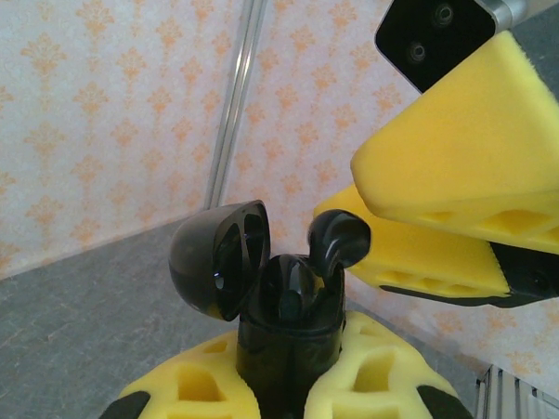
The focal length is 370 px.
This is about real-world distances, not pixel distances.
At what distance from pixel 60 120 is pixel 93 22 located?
0.156 m

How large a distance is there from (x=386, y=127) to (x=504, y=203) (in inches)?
1.06

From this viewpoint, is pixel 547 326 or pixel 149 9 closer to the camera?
pixel 149 9

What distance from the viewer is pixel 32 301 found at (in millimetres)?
554

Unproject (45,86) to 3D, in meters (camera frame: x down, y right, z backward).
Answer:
(-0.179, -0.341, -0.528)

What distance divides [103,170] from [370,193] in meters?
0.691

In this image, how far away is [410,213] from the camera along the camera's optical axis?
7.3 centimetres

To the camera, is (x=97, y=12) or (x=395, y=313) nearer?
(x=97, y=12)

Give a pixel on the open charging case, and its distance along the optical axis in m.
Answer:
(289,324), 0.065 m

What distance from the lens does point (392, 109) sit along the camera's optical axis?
70.4 centimetres

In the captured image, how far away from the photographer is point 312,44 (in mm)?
754

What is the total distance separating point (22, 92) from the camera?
0.507 metres

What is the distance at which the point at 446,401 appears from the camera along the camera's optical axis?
5.7 cm

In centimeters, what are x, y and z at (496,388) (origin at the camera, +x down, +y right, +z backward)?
(32.2, 39.0, -65.0)

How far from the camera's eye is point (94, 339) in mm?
522

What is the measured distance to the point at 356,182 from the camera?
8.0 cm

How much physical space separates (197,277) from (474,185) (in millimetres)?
52

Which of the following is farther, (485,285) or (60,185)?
(60,185)
